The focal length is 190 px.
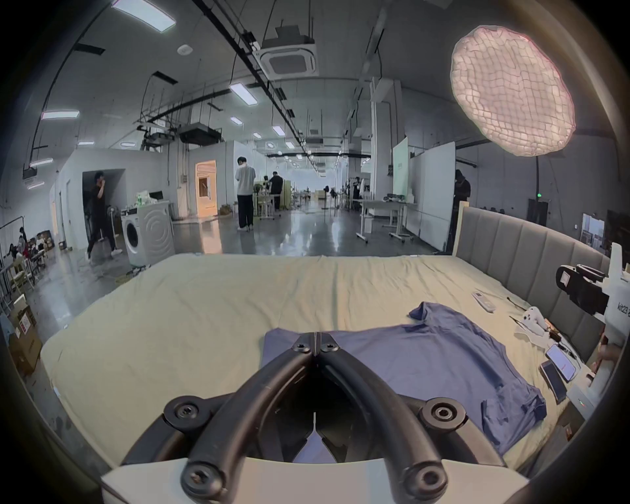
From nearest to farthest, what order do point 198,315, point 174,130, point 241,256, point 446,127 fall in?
point 198,315
point 241,256
point 174,130
point 446,127

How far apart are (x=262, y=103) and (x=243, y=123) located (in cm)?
130.8

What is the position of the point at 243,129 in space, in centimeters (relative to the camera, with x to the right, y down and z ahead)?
(-287.6, -499.3, 614.4)

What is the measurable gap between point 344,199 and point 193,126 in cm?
621.3

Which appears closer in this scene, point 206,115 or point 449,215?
point 449,215

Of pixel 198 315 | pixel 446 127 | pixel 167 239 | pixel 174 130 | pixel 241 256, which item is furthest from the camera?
pixel 446 127

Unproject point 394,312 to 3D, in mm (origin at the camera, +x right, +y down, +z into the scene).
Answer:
(262, 199, 566)

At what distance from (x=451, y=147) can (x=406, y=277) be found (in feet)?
8.60

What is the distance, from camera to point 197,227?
4667 mm

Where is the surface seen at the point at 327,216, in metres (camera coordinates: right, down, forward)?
(0.394, -1.178, 5.995)

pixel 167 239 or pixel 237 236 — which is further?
pixel 237 236

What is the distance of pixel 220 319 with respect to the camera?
0.51m

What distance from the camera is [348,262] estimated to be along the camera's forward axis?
3.279 ft

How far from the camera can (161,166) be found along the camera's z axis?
16.626 ft

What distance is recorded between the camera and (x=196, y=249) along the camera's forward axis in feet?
9.47

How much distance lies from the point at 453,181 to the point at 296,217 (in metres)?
4.44

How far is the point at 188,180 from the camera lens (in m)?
6.10

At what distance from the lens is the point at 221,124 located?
5640mm

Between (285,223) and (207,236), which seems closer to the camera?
(207,236)

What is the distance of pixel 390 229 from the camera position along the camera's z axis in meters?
4.30

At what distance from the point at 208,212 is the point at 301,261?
7.11m

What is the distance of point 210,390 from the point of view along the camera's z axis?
0.28 metres

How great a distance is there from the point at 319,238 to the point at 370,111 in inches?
223.65
